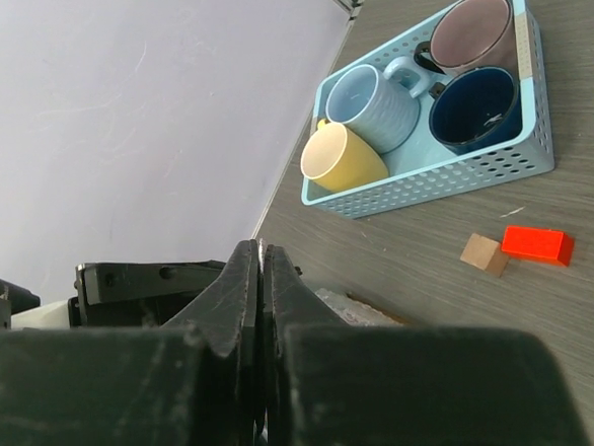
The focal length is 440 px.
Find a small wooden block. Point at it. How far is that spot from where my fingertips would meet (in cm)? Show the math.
Where the fingertips would meet: at (260, 253), depth ≈ 14.9 cm
Small wooden block: at (484, 255), depth ≈ 42.1 cm
Ahead = object depth - fingertip depth = 42.1 - 14.9 = 27.2 cm
Right of the fingertips ≈ 21.0 cm
Down from the fingertips ≈ 3.3 cm
Straight-line distance = √(ahead² + right² + down²) = √(27.2² + 21.0² + 3.3²) = 34.5 cm
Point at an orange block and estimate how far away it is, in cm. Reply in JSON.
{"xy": [531, 243], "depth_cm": 39.5}
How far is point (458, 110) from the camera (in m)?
0.47
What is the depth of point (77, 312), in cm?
24.8
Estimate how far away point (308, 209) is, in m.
0.71
